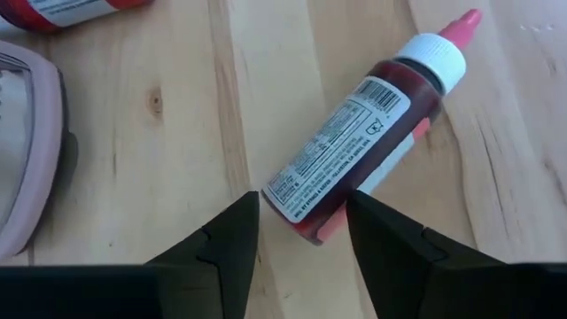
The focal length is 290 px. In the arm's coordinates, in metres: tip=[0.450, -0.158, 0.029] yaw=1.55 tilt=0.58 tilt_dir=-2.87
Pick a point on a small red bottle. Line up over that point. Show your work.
Small red bottle: pixel (360, 141)
Where the gripper would land: (310, 206)
Error right in the image ~ 0.020 m
Error up in the image ~ 0.023 m
Image right, in the arm's axes = (cos(yaw), sin(yaw)) = (cos(1.55), sin(1.55)) = (0.021, 1.000)
Image up, in the arm's axes = (-sin(yaw), cos(yaw)) = (-1.000, 0.021)
Move = error right * image right + error up * image up = 0.020 * (0.021, 1.000) + 0.023 * (-1.000, 0.021) = (-0.023, 0.020) m
Goal = tip + move = (0.450, -0.158) + (-0.023, 0.020) = (0.427, -0.138) m
Length of the move = sqrt((-0.023)**2 + 0.020**2) = 0.030 m
Lined up to begin with (within 0.02 m)? 0.030 >= 0.02, so no
